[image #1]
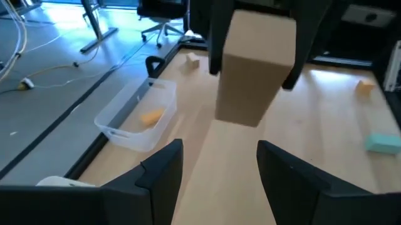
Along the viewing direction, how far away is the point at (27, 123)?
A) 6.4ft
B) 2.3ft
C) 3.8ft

A)

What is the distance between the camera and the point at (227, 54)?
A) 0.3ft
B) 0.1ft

A)

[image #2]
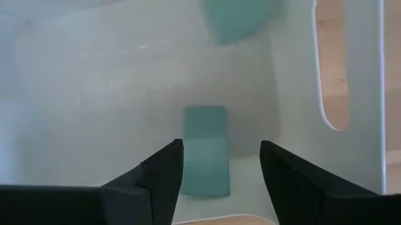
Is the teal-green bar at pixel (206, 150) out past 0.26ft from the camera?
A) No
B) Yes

B)

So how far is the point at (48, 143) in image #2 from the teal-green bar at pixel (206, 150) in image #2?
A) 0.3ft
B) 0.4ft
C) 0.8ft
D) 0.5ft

B)

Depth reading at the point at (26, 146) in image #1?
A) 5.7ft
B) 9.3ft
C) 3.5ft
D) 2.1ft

A)

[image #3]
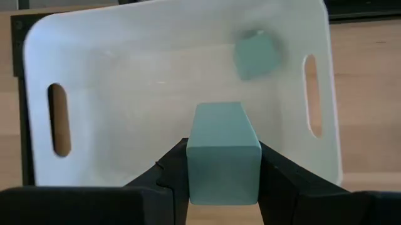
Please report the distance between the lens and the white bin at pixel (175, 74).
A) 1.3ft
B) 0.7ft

B)

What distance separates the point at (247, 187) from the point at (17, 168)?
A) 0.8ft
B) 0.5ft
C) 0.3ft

A)

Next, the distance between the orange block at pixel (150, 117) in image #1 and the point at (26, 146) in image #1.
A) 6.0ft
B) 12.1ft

A)

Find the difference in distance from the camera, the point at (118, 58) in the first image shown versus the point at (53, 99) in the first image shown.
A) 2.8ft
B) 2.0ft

B)

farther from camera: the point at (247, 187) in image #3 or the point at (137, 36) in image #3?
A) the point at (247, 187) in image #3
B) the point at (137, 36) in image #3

B)

